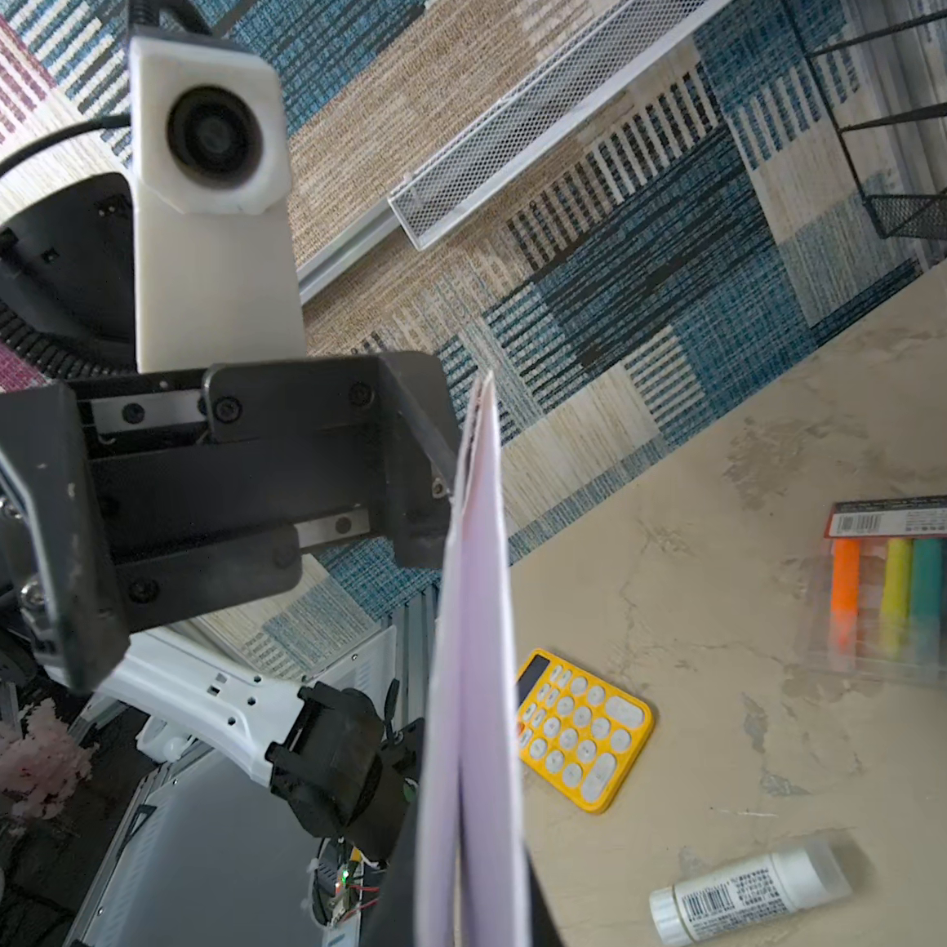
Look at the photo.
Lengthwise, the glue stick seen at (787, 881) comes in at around 98 mm.
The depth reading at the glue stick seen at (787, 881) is 282 mm.
